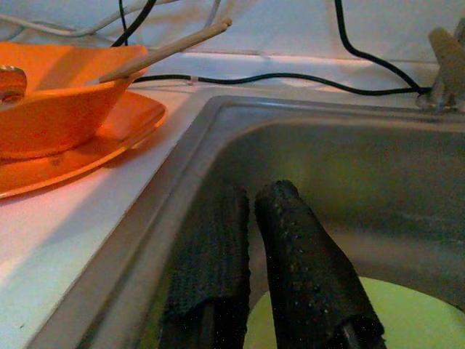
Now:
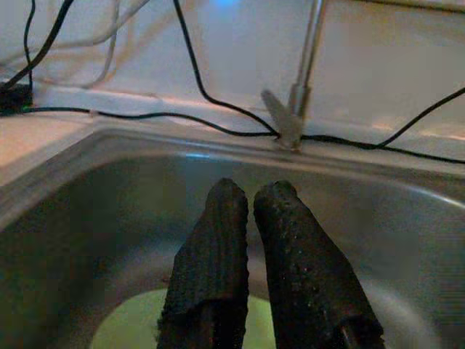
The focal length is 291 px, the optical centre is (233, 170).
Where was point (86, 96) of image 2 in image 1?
[182, 61]
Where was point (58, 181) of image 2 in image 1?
[204, 161]
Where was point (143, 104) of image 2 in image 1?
[247, 65]
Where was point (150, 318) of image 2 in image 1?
hidden
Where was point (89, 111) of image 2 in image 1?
[189, 78]
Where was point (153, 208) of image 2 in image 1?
hidden
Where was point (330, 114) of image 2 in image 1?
out of view
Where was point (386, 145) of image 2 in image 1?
out of view
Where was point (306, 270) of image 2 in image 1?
on the gripper
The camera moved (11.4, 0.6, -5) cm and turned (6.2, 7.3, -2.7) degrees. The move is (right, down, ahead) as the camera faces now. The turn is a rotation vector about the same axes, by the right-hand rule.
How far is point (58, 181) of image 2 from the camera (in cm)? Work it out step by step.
Match in image 1: (204, 161)
Lens distortion: small
Without the rotation = (204, 161) rotated by (-6.2, -7.3, 2.7) degrees = (165, 190)
Parallax in x = 165 − 58 = 107 px
Pixels from centre = 165 − 233 = -68 px
Depth = (focal length × move right − pixels from centre × move ahead) / parallax = (291 × 11.4 − (-68) × (-5)) / 107 = (3317.4 − 340) / 107 = 2977.4 / 107 = 27.8 cm
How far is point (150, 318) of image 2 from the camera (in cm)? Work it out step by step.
Match in image 1: hidden, so can't triangulate
Depth by eye ≈ 32.1 cm
